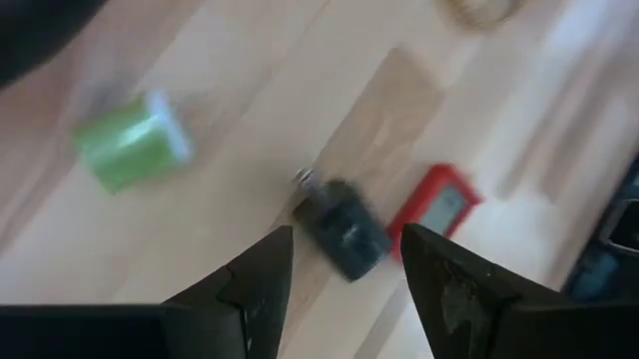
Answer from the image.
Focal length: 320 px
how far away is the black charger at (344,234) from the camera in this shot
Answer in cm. 15 centimeters
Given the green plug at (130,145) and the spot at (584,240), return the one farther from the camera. the spot at (584,240)
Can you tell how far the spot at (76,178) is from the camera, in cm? 14 centimeters
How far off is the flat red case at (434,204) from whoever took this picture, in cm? 19 centimeters
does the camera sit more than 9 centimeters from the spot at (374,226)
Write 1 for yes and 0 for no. 1
